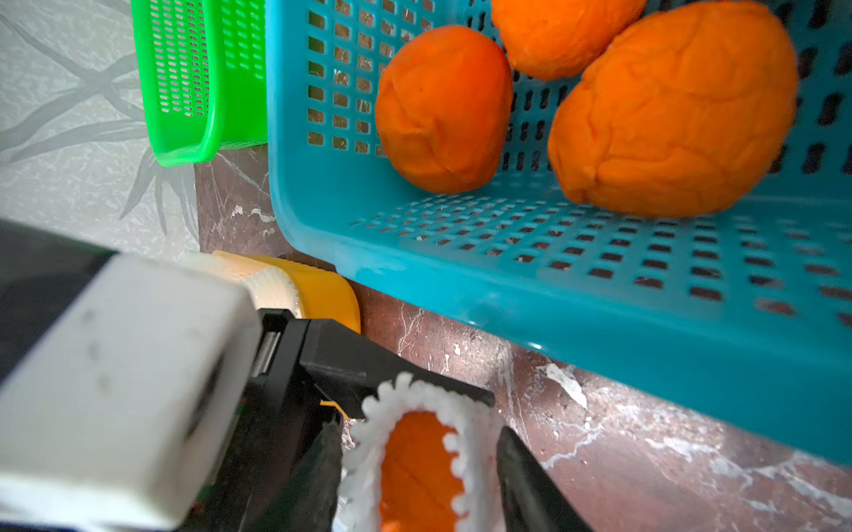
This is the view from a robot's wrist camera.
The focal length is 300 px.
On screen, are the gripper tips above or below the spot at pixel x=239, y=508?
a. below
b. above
b.
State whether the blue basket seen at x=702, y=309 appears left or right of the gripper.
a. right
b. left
a.
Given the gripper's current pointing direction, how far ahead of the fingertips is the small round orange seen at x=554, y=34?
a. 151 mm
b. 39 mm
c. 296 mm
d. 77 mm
d.
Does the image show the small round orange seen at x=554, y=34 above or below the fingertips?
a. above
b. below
a.
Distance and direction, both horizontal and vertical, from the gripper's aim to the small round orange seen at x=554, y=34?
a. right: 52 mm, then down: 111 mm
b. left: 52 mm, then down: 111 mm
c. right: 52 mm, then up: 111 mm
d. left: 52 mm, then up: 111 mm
c.
